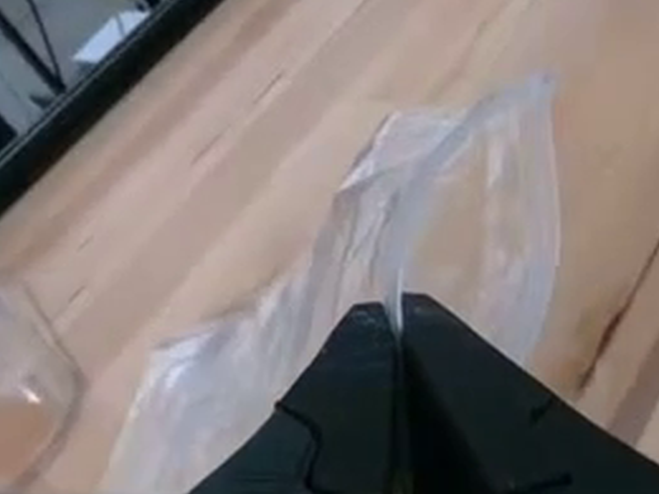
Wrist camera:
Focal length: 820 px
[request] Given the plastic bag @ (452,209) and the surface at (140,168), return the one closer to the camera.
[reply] The plastic bag @ (452,209) is nearer.
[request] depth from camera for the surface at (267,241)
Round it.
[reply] Roughly 29 centimeters.
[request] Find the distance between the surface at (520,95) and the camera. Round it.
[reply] 28 centimeters from the camera.
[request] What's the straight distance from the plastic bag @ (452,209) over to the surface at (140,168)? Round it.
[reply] Looks like 20 centimeters.
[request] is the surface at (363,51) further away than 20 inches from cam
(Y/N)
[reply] N
